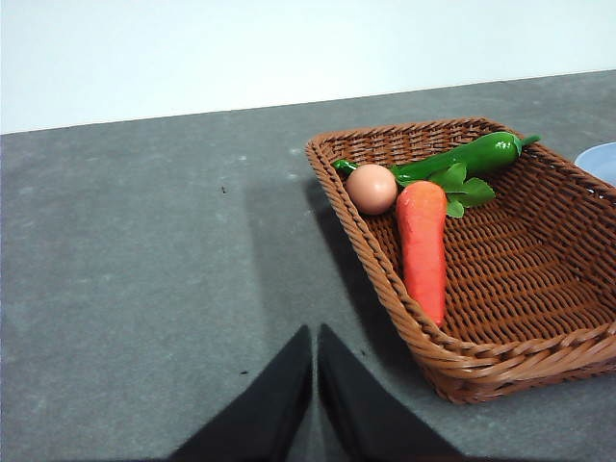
Which lies at the greater depth: pixel (x=93, y=256) or pixel (x=324, y=121)? Use a full sentence.
Answer: Checking pixel (x=93, y=256) against pixel (x=324, y=121), the farther from the camera turns out to be pixel (x=324, y=121).
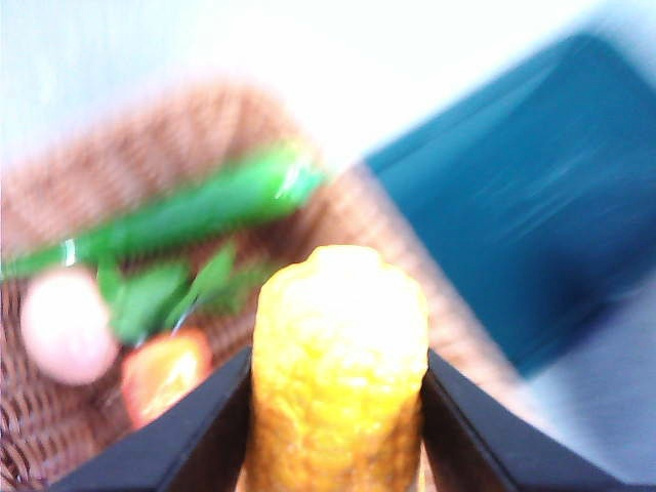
Which lies at the greater depth: pixel (x=138, y=53) or pixel (x=415, y=425)? Use a full sentence.
Answer: Checking pixel (x=138, y=53) against pixel (x=415, y=425), the farther from the camera turns out to be pixel (x=138, y=53).
